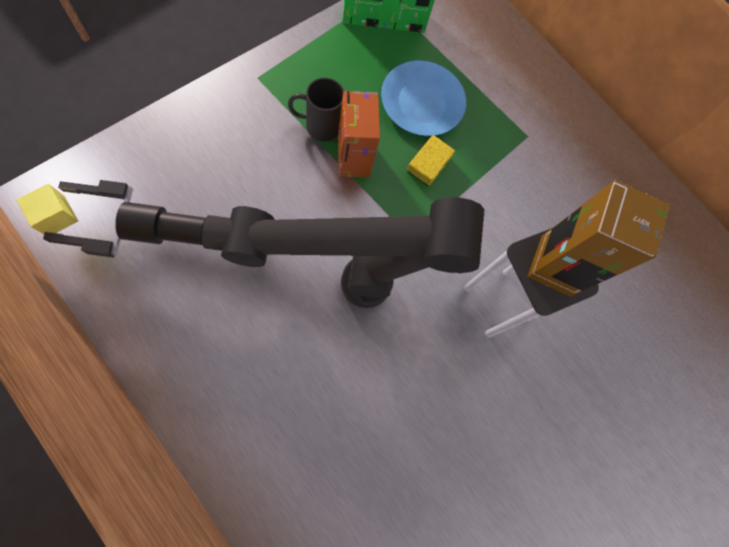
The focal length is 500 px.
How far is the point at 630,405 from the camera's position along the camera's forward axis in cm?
96.8

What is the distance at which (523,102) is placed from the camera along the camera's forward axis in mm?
1136

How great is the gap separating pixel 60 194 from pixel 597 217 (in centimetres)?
83.7

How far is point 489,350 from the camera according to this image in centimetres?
96.6

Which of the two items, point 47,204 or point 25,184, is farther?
point 25,184

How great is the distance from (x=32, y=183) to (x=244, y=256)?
0.475m

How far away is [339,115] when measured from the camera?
38.73 inches

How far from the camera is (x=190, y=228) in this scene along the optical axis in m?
0.826

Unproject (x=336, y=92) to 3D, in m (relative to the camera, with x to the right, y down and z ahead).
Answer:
(-0.055, -0.357, 0.990)

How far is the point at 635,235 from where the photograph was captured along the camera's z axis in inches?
22.90

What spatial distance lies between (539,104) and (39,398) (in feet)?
3.575

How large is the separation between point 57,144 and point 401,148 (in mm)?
1456

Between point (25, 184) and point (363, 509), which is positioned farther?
point (25, 184)

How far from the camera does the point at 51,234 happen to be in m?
0.822

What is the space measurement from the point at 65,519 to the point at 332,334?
1.208 meters

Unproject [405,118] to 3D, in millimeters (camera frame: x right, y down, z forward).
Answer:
(87, -334, 1079)

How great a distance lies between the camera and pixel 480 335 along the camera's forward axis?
973mm

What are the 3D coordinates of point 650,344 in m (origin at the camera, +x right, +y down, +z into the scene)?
(0.573, 0.142, 1.008)

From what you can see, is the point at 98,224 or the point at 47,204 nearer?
the point at 47,204

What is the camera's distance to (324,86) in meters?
0.985

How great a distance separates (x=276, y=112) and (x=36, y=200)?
0.476 m
